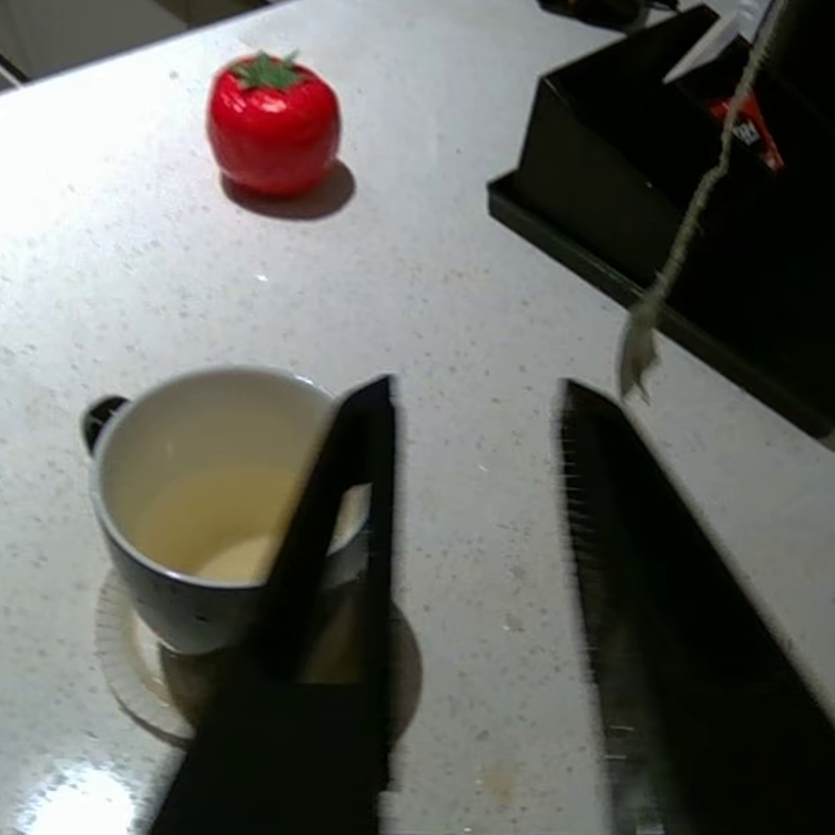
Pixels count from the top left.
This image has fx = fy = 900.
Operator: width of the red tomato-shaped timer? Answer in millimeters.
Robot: 72 millimetres or so.
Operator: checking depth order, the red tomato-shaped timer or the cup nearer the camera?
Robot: Should be the cup.
